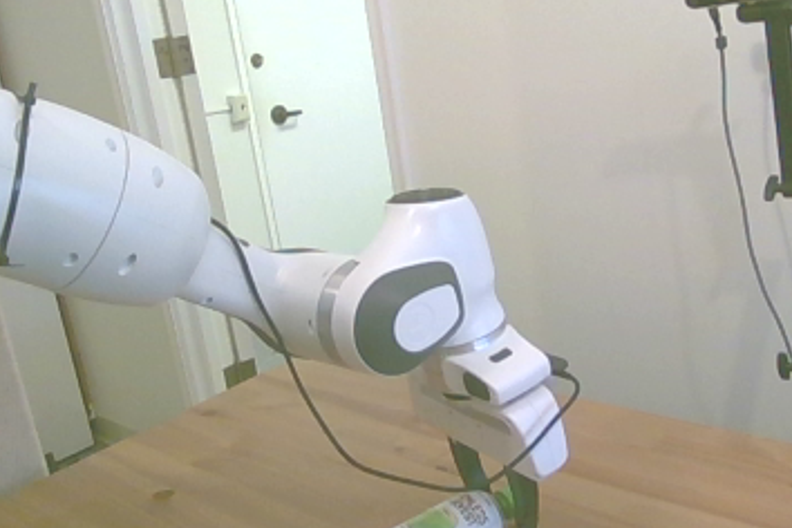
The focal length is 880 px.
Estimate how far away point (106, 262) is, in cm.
51.8
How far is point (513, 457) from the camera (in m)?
0.77
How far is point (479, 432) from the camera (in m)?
0.81
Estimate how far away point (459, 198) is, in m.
0.74
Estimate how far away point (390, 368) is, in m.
0.69
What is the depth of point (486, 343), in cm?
76.7
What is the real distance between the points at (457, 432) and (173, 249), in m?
0.39
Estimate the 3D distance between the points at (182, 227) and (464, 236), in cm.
26.5
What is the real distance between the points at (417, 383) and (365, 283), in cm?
22.5
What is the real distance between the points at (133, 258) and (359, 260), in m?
0.22
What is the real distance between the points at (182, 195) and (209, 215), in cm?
3.2
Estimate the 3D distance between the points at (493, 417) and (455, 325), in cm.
11.2
